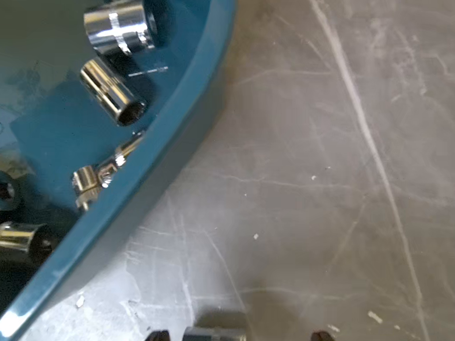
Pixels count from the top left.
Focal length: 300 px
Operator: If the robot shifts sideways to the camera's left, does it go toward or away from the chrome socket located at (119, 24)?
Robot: toward
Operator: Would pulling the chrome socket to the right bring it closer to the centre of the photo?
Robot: yes
